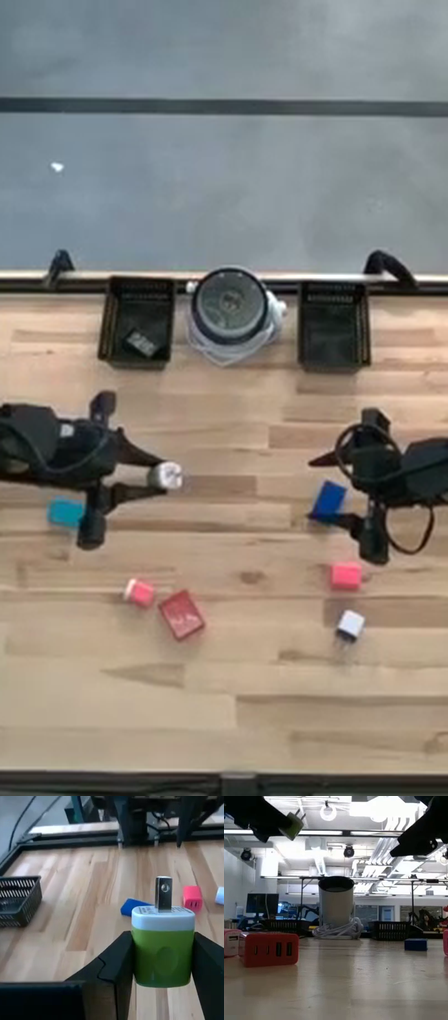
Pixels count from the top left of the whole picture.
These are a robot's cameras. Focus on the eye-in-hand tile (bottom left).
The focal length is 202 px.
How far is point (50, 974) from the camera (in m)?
0.318
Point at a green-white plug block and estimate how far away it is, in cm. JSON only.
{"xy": [163, 948], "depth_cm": 8.7}
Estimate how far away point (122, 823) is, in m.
0.256
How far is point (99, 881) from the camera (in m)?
0.485
